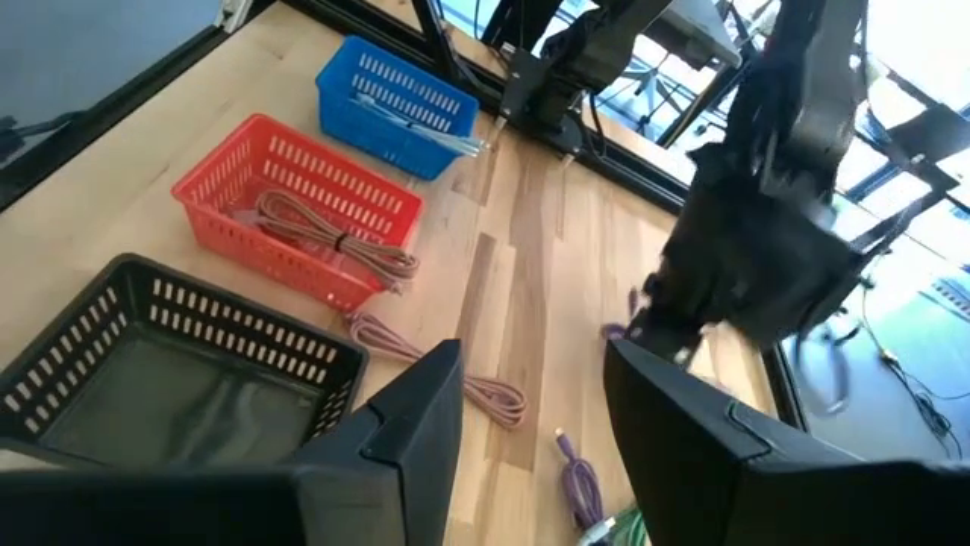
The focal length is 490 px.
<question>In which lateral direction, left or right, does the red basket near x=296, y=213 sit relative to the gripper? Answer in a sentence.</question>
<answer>Aligning the TCP with the red basket near x=296, y=213 requires a shift to the left.</answer>
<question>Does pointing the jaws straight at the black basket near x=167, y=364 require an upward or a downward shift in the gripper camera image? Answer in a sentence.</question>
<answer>For pointing at the black basket near x=167, y=364, the required shift in the wrist image is down.</answer>
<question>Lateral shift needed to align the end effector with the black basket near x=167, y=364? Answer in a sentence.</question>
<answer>The arm's lateral step to align the jaws with the black basket near x=167, y=364 is 21.7 cm to the left.</answer>
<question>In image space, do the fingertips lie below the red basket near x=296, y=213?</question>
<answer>Yes.</answer>
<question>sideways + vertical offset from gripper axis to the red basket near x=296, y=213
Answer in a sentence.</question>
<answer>To center the red basket near x=296, y=213 on the tool axis, the gripper moves 17.1 cm to the left and 3.7 cm down.</answer>
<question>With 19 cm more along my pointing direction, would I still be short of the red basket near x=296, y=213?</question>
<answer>Yes</answer>
